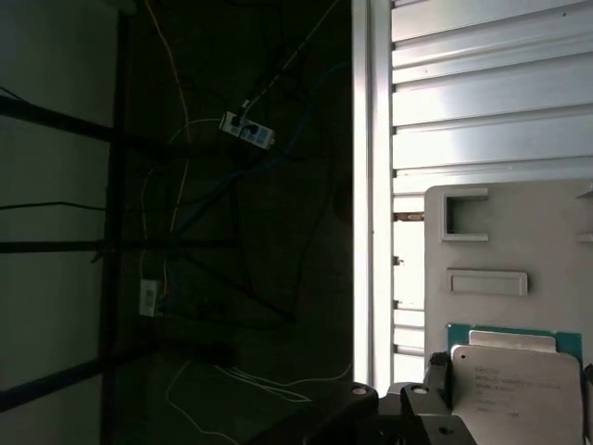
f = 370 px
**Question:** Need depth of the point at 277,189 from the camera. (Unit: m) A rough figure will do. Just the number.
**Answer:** 1.2

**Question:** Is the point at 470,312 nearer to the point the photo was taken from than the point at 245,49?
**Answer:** Yes.

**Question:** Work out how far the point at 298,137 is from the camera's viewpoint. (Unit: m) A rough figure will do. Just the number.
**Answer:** 1.2

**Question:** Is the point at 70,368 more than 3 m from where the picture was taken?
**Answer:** No.

